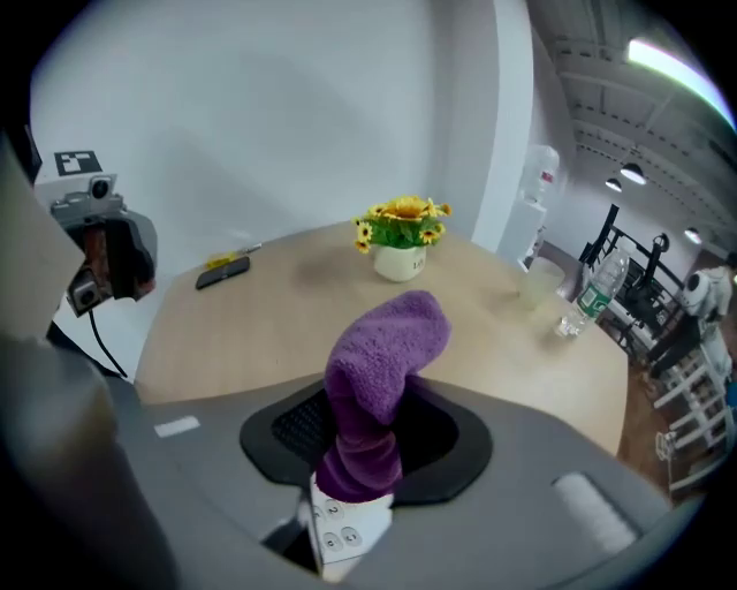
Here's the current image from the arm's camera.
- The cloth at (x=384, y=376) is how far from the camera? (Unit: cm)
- Roughly 7.8 centimetres.
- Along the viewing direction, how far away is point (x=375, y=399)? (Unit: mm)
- Depth: 75 millimetres.
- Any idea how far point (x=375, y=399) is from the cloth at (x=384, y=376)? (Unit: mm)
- Roughly 12 millimetres.
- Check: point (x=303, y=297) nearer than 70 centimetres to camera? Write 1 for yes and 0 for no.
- 1
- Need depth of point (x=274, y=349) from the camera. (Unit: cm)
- It's about 25.9 centimetres away.
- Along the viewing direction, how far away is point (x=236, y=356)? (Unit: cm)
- Approximately 24.3 centimetres.
